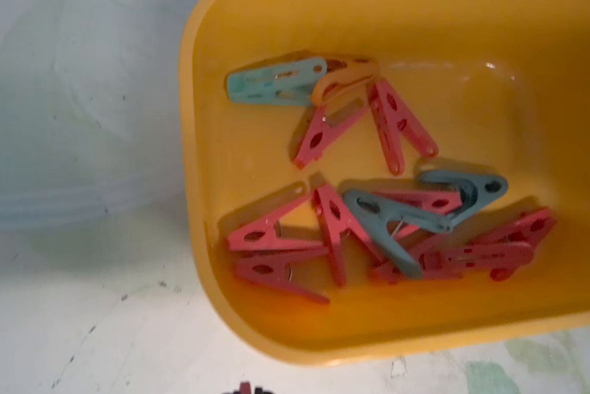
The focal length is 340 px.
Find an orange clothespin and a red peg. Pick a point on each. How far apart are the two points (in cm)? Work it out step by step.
Orange clothespin: at (349, 73), depth ~ 20.0 cm
Red peg: at (265, 270), depth ~ 19.2 cm
Offset across the image ~ 11.9 cm
Depth offset = 20.0 - 19.2 = 0.8 cm
Total distance = sqrt(offset across the image**2 + depth offset**2) = sqrt(11.9**2 + 0.8**2) = 11.9 cm
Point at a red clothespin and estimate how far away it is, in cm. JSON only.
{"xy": [396, 119], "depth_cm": 21.1}
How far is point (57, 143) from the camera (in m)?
0.192
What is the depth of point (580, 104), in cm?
20.5
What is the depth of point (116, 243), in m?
0.190
